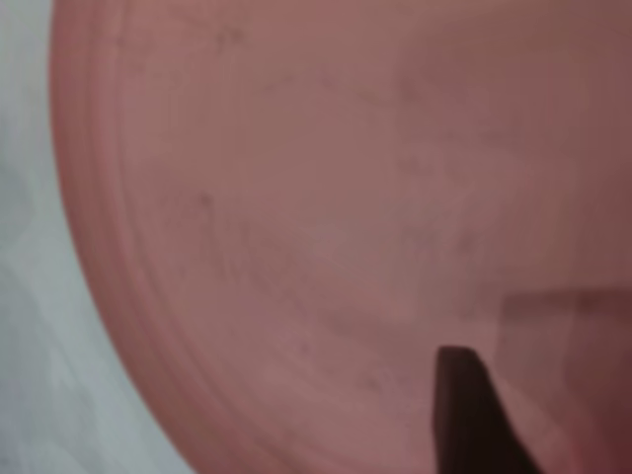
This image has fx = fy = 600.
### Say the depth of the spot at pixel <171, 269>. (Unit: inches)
About 8.6 inches

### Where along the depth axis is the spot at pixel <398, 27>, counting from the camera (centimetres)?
About 13.3 centimetres

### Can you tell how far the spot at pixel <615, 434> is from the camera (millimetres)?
About 127 millimetres

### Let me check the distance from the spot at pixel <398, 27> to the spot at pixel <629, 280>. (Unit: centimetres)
About 7.1 centimetres

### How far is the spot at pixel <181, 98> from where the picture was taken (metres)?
About 0.188 metres

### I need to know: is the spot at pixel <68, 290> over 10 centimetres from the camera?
Yes

